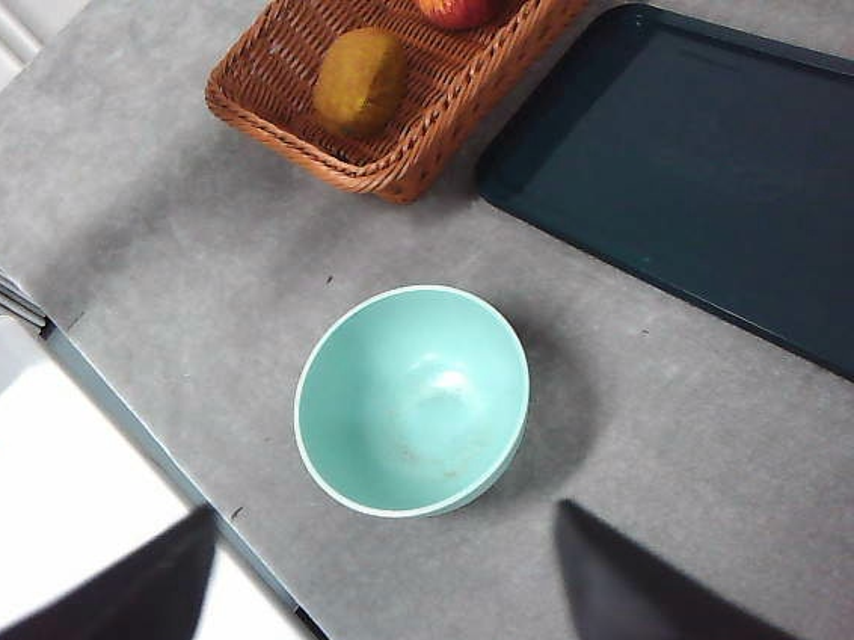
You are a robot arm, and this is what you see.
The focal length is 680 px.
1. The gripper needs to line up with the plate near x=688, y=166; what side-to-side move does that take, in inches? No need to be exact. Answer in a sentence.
Compared with the fingertips, the plate near x=688, y=166 sits off to the side by 7 in to the right.
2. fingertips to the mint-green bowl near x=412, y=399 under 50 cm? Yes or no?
yes
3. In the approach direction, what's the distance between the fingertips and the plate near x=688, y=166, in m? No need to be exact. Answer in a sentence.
Along the tool axis, the plate near x=688, y=166 sits beyond the tool tip by 0.29 m.
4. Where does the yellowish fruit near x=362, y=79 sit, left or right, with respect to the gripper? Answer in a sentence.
Relative to the end effector, the yellowish fruit near x=362, y=79 falls on the left.
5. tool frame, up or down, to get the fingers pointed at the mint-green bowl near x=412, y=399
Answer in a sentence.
For pointing at the mint-green bowl near x=412, y=399, the required vertical shift in the tool frame is down.
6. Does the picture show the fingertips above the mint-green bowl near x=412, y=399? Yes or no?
No.
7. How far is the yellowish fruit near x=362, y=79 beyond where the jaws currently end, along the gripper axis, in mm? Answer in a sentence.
The forward distance from the fingertips along the gripper's axis to the yellowish fruit near x=362, y=79 is 366 mm.
